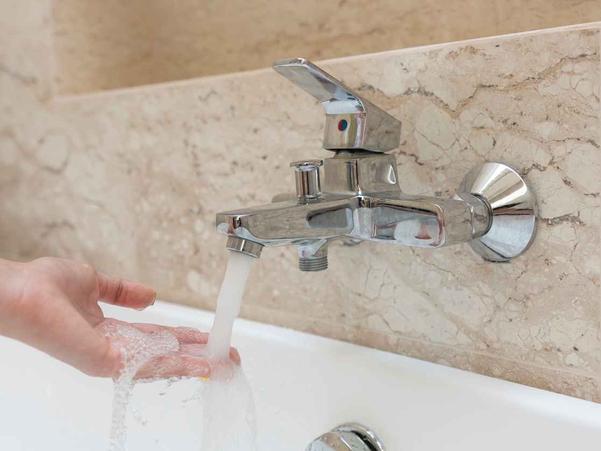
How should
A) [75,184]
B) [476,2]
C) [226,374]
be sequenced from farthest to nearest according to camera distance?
[75,184], [476,2], [226,374]

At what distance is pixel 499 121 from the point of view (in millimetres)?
626

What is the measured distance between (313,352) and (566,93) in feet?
1.27

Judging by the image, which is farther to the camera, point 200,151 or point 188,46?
point 188,46

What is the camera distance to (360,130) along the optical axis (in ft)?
1.99

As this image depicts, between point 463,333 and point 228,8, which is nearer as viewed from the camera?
point 463,333

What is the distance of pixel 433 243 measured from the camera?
57 cm

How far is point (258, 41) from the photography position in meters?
1.01

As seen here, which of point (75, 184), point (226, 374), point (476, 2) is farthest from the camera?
point (75, 184)

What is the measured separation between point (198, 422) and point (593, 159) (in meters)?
0.53

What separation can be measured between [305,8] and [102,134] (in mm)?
373

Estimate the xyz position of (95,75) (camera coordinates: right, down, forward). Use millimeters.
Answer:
(-356, -260, 1123)

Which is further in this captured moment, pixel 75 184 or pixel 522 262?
pixel 75 184

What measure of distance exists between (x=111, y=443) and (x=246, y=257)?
205mm

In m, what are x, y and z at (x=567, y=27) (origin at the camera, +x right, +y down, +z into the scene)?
(0.24, -0.17, 0.58)

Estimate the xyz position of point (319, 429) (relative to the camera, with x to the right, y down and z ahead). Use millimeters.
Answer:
(22, 232, 740)

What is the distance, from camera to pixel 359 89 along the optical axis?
0.72 metres

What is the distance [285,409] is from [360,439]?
113mm

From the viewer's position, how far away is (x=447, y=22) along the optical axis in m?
0.79

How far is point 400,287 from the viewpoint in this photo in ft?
2.36

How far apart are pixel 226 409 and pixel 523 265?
32 cm

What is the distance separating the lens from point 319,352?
753 millimetres

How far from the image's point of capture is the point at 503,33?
0.73 meters
